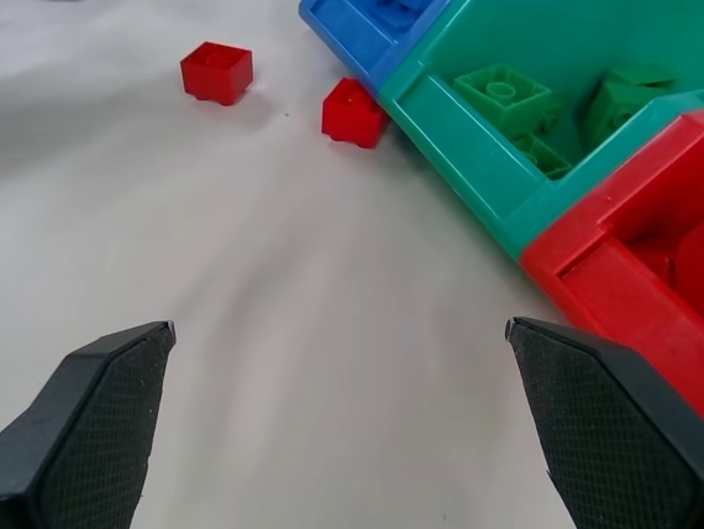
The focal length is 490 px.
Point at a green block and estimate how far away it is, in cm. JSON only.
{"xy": [513, 101], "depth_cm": 22.1}
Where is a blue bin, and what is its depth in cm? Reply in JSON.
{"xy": [372, 33], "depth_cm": 25.6}
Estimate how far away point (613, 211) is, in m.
0.159
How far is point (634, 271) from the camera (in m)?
0.154
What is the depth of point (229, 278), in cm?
19.8
